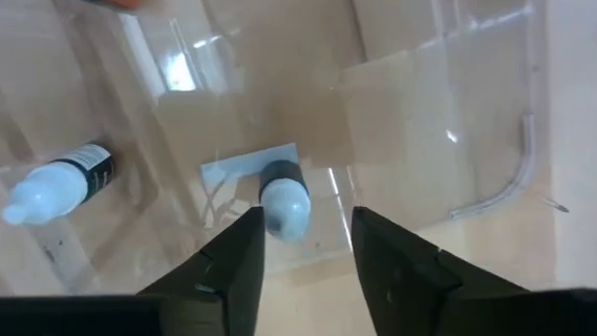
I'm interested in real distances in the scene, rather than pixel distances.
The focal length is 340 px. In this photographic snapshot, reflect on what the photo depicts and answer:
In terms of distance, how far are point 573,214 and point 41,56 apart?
0.246 metres

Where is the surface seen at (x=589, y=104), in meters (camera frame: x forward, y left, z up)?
(0.151, -0.125, 0.027)

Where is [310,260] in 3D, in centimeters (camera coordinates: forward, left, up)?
(16.6, -0.5, -4.5)

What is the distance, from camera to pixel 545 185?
0.532ft

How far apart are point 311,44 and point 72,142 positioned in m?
0.108

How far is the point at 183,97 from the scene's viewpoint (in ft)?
0.450

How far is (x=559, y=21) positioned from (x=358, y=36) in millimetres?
81

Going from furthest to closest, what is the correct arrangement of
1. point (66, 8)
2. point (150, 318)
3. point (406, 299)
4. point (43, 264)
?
1. point (43, 264)
2. point (66, 8)
3. point (406, 299)
4. point (150, 318)

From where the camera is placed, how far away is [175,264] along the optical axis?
0.161 m

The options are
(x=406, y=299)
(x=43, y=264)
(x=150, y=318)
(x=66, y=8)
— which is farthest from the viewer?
(x=43, y=264)

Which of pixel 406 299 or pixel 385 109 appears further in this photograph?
pixel 385 109

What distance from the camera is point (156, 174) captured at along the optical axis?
14.7 centimetres

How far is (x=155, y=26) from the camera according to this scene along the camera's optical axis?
0.128 meters

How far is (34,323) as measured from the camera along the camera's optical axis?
33 millimetres

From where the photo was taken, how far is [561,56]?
14.4 centimetres

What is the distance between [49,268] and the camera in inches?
6.18

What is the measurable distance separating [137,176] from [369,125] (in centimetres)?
10.3

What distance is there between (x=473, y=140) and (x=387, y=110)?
4.2 cm

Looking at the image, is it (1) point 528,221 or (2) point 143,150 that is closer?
(2) point 143,150

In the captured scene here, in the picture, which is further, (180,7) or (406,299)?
(180,7)

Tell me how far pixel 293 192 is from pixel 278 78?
2.04 inches

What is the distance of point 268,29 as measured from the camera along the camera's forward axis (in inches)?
5.20

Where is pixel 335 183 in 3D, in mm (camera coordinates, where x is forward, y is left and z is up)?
(154, -16, -7)
